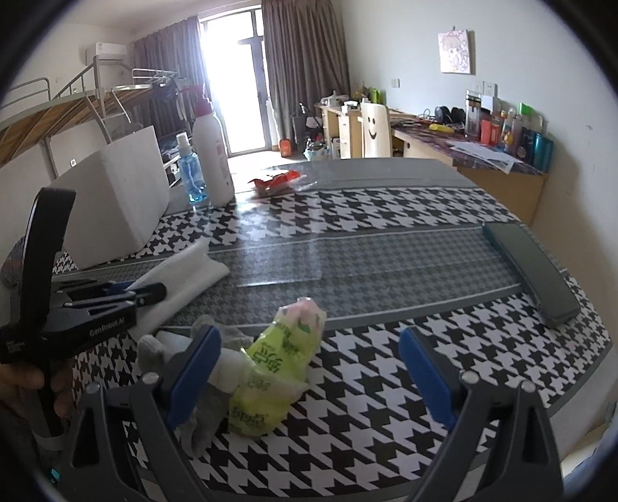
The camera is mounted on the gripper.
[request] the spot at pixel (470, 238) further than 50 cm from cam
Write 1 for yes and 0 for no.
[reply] 0
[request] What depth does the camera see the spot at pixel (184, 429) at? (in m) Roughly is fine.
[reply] 0.11
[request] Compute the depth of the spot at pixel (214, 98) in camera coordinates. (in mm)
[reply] 2767
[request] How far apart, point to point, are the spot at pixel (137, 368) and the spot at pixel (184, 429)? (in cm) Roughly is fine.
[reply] 8
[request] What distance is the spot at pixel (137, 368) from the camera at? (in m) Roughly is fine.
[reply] 0.14
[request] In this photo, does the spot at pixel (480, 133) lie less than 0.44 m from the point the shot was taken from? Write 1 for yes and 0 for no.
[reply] 0
